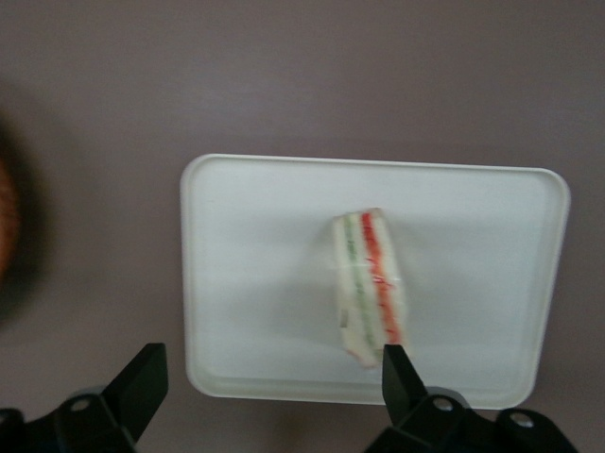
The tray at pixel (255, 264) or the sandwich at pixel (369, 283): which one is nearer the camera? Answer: the sandwich
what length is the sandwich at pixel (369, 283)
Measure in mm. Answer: ~144 millimeters
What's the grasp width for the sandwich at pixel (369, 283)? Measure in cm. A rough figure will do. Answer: ~6 centimeters
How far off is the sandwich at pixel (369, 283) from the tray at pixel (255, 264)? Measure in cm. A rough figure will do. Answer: ~12 centimeters
